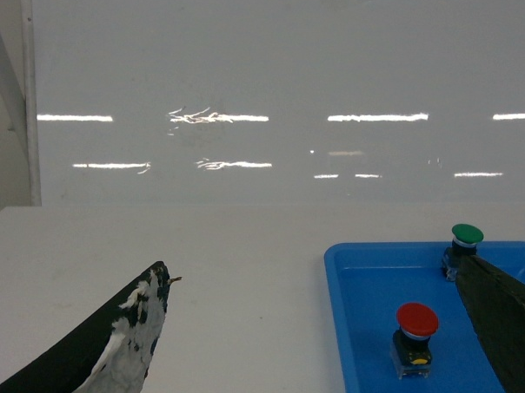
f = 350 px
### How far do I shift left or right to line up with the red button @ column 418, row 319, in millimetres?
Right: 117 millimetres.

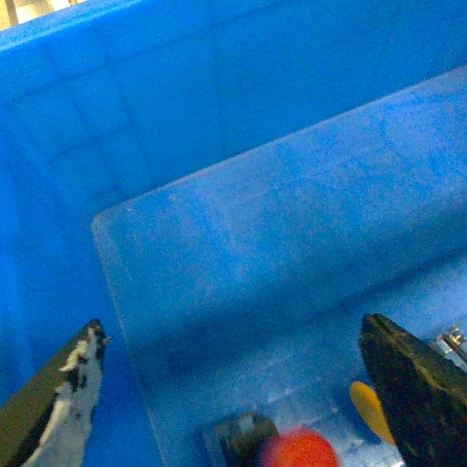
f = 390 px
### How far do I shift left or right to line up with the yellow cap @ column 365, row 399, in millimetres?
Right: 88 millimetres.

